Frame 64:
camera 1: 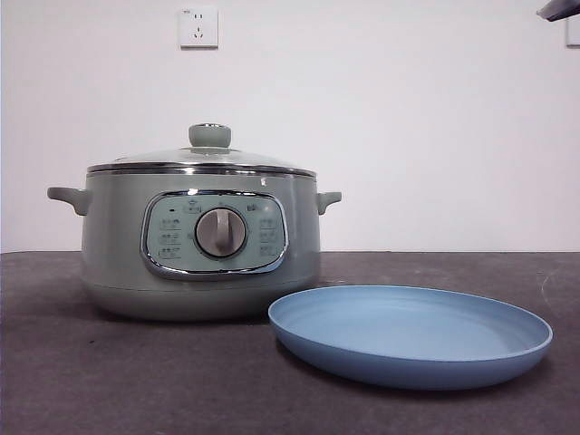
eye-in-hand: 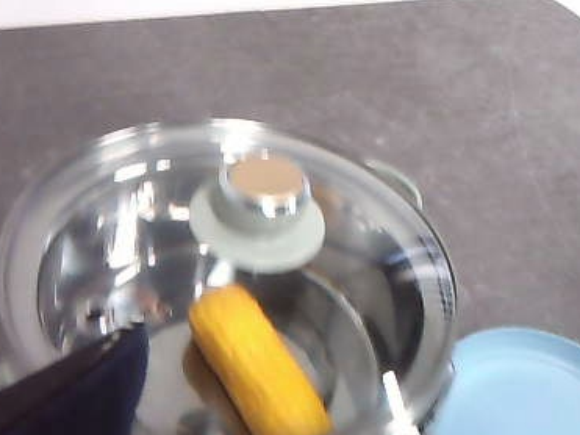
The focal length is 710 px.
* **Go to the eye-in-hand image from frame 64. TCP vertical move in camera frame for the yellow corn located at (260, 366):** down
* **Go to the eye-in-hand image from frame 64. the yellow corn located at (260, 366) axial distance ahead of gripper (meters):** 0.24
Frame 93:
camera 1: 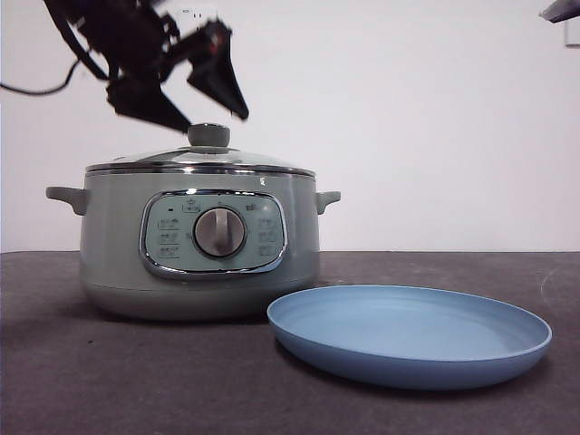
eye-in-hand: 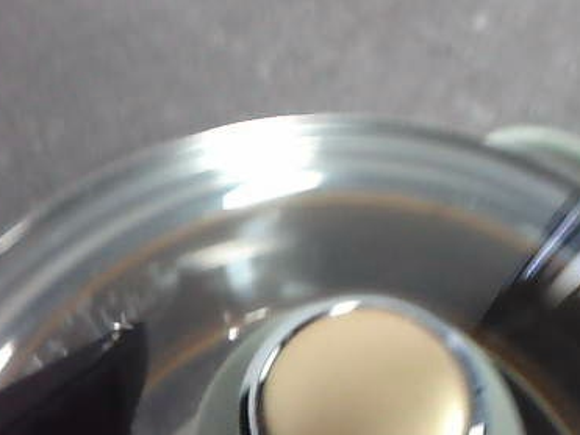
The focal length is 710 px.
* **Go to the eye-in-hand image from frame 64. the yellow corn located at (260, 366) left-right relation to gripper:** left
